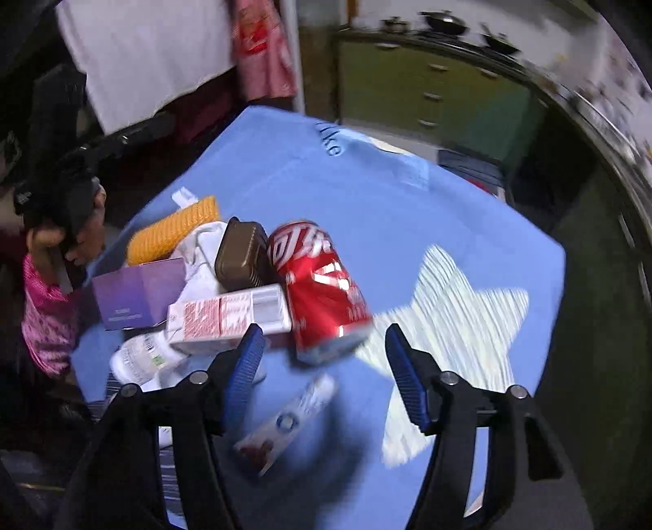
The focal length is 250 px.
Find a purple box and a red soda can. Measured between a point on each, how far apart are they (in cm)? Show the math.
Purple box: pixel (138, 293), depth ≈ 16.1 cm
Red soda can: pixel (322, 285), depth ≈ 17.1 cm
Gap across the image ≈ 14.7 cm
Depth gap = 17.1 − 16.1 = 1.0 cm
Distance = √(gap across the image² + depth gap²) = √(14.7² + 1.0²) = 14.7 cm
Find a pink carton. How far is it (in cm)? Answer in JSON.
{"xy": [228, 318], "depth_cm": 17.8}
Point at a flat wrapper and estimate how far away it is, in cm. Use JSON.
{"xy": [289, 424], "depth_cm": 16.1}
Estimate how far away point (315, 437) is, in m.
0.175
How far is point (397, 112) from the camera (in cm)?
143.6
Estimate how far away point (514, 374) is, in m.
0.182
